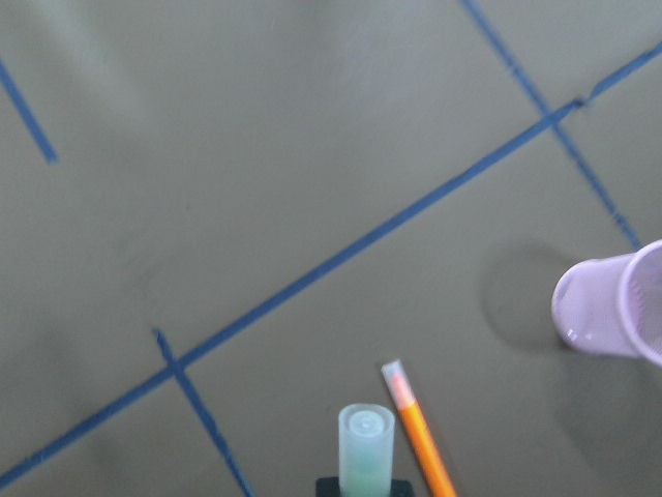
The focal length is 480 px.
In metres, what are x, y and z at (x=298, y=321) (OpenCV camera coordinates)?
(-0.030, 0.064, 0.436)

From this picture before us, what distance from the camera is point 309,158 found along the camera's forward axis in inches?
18.31

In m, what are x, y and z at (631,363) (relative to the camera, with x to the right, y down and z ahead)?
(0.278, 0.104, 0.444)

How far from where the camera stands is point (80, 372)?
418mm

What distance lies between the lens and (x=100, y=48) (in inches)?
18.60

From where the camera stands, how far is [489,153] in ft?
1.562

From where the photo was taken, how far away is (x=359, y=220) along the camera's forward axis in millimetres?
457

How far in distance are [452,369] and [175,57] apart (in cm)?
40.0

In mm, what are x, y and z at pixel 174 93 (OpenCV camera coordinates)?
(-153, -153, 469)

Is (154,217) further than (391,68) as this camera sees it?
No

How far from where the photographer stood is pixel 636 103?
0.496 m

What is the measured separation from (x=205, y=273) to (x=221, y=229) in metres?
0.044

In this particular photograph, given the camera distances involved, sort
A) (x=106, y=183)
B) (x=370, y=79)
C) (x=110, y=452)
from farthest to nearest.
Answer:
(x=370, y=79)
(x=106, y=183)
(x=110, y=452)

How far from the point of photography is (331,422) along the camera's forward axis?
0.422 m

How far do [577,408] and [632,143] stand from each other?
270 millimetres

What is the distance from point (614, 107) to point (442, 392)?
34.1cm

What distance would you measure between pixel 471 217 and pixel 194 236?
262 mm

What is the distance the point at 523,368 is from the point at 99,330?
0.382 meters

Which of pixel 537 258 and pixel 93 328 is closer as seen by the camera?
pixel 93 328

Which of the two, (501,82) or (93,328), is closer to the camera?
(93,328)

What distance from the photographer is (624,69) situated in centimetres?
50.1

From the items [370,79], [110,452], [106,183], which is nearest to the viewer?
[110,452]

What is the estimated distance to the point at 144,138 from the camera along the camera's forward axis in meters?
0.459
